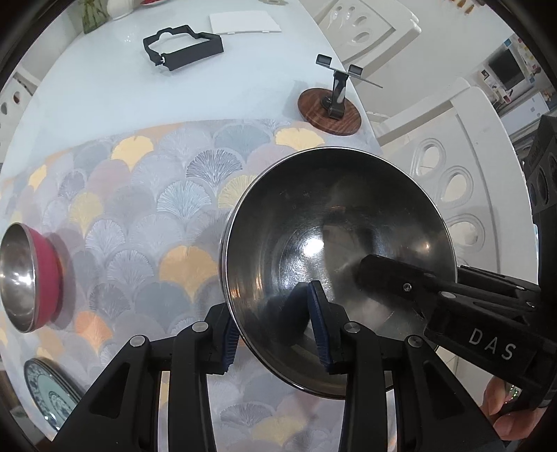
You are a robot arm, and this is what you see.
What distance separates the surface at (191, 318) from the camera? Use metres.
0.169 metres
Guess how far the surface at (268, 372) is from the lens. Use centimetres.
17.1 centimetres
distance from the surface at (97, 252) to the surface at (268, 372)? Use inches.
8.1 inches
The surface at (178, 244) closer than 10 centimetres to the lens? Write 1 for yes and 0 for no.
0
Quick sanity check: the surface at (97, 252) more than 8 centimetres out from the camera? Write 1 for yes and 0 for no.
1
